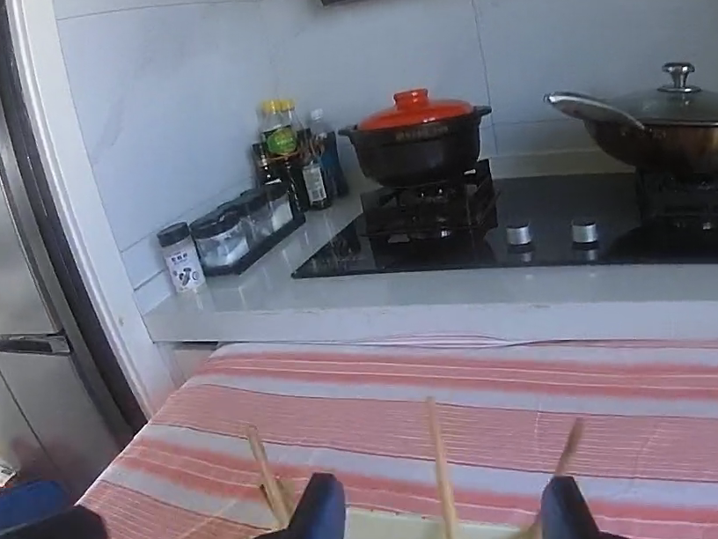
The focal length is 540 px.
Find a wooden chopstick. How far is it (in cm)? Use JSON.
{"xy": [437, 439], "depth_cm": 48.9}
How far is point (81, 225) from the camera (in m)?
0.65
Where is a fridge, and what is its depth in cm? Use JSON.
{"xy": [26, 308], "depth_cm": 79.3}
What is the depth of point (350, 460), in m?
0.49
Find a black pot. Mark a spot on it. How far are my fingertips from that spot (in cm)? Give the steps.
Where the fingertips would meet: at (444, 492), depth ≈ 12.9 cm
Black pot: at (437, 149), depth ≈ 78.7 cm
Ahead = object depth - fingertip depth = 78.7 - 12.9 = 65.8 cm
Right of the fingertips ≈ -0.5 cm
Down from the fingertips ≈ -33.1 cm
Distance = √(ahead² + right² + down²) = √(65.8² + (-0.5)² + (-33.1)²) = 73.7 cm
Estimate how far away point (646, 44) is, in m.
0.87
